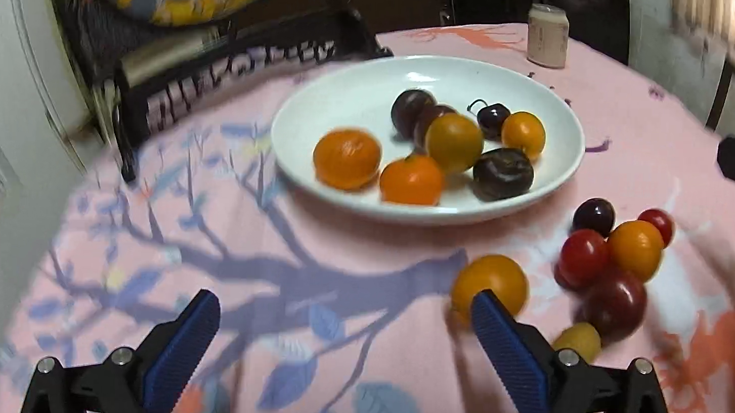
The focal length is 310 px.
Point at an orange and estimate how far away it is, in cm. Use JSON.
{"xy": [415, 180], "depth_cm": 16.9}
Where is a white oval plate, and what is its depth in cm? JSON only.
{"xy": [356, 97], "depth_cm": 31.0}
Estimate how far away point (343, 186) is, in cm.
19.8
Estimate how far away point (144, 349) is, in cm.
6.9
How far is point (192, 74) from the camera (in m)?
0.35
